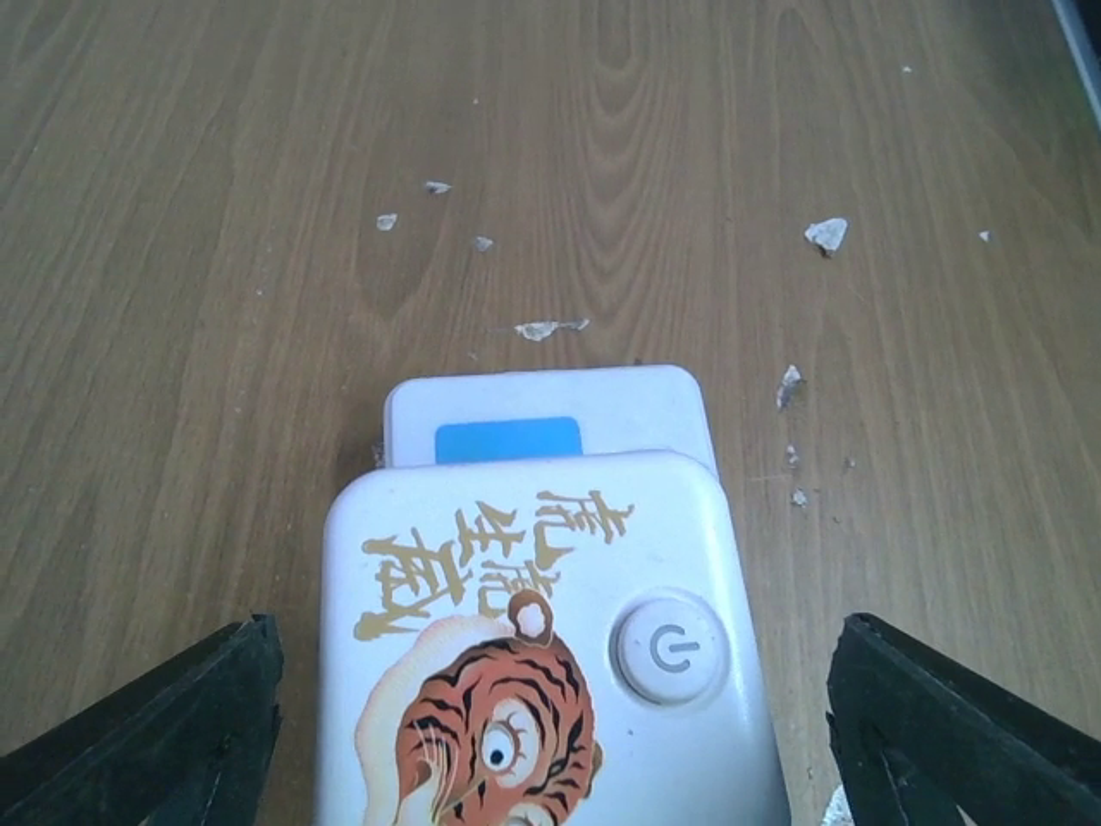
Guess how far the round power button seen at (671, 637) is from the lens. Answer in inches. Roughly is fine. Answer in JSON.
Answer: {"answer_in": 3}
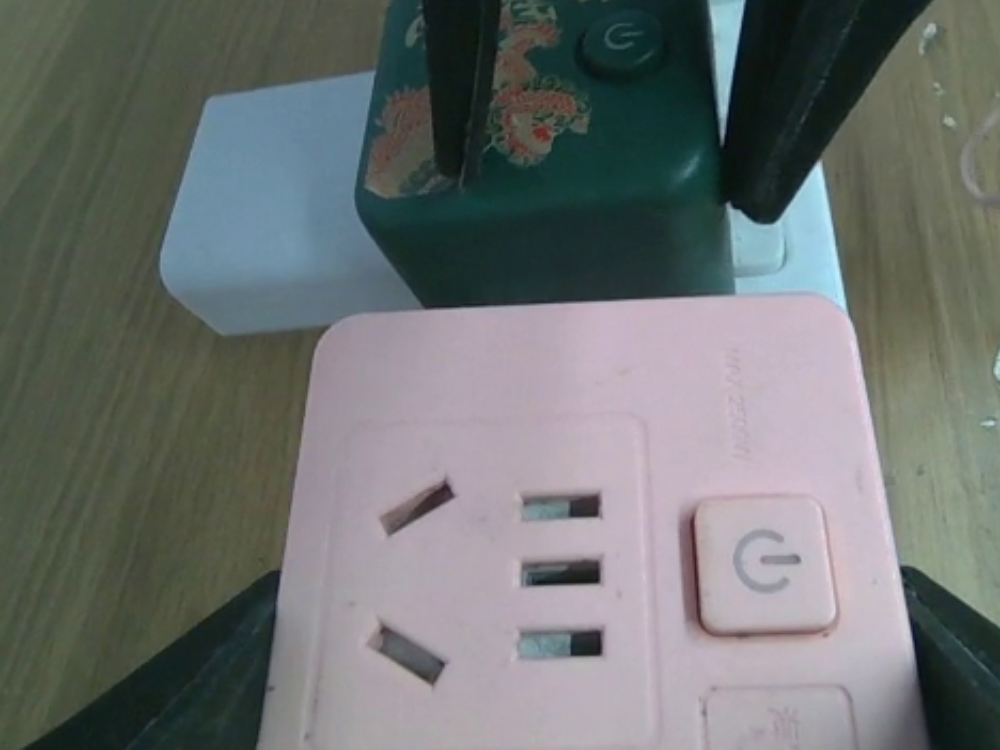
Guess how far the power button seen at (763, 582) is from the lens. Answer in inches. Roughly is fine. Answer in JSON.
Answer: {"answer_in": 3}
